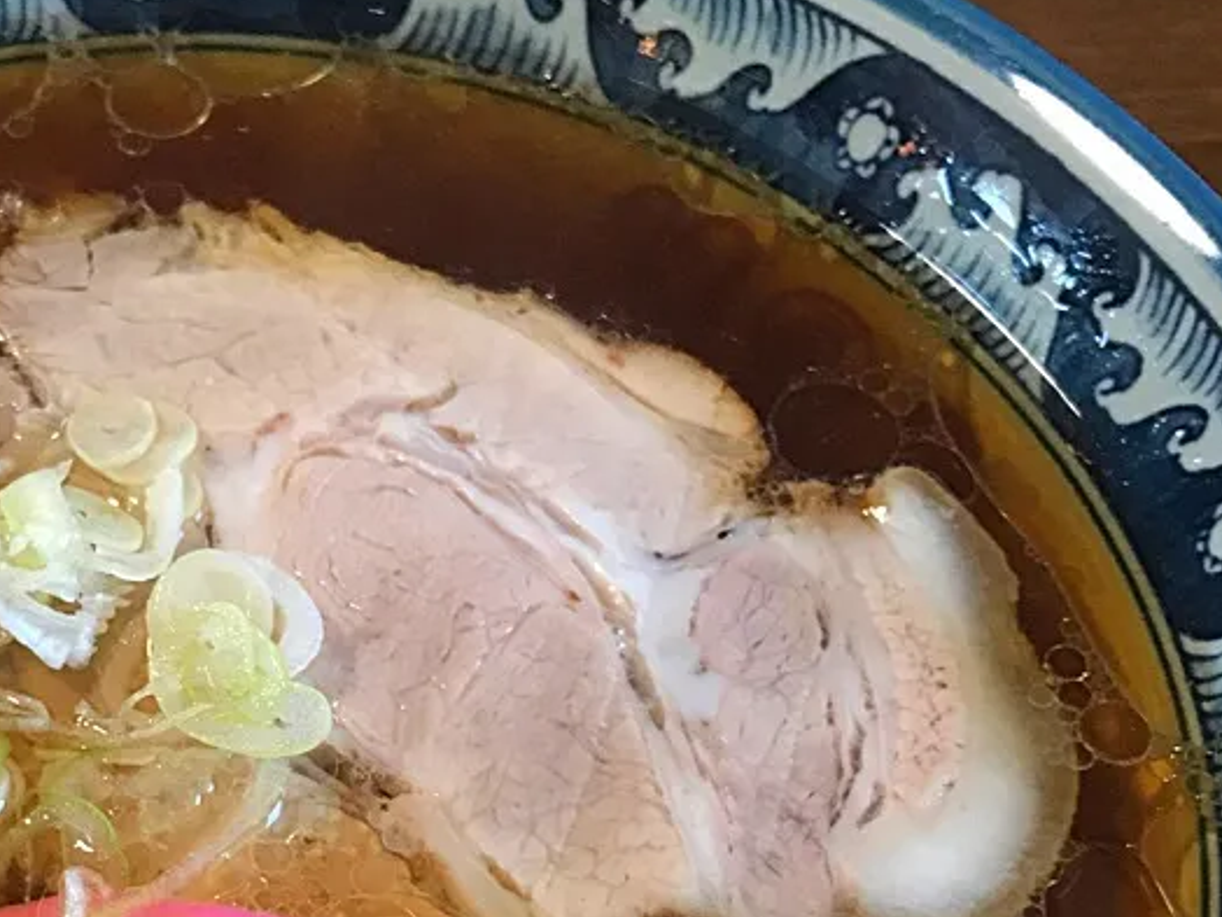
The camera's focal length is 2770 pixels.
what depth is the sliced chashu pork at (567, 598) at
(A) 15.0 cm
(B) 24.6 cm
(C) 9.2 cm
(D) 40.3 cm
B
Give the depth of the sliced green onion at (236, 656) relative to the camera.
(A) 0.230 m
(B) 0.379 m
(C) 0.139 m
A
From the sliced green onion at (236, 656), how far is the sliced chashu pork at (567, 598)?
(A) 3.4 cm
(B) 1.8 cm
A
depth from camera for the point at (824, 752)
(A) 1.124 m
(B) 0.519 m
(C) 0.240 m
C
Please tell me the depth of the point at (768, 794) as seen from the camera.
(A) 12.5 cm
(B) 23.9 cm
B
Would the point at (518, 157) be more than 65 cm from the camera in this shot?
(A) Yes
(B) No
B
